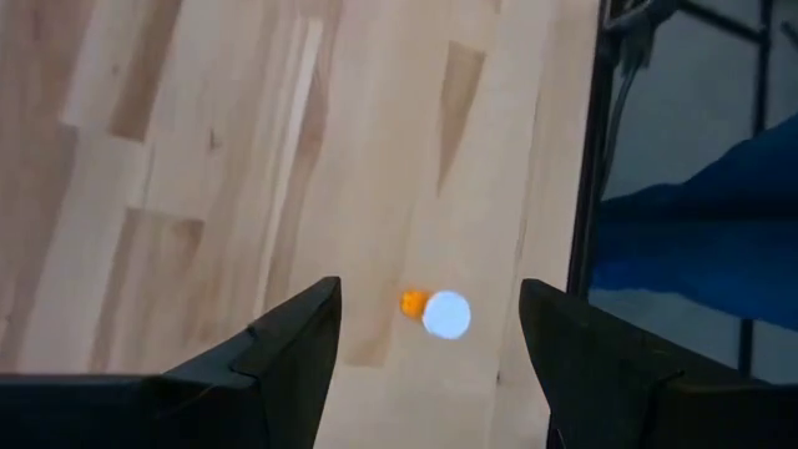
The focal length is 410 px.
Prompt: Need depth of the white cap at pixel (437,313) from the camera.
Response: 23.6 centimetres

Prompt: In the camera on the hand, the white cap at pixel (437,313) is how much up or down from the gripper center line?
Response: down: 7.2 centimetres

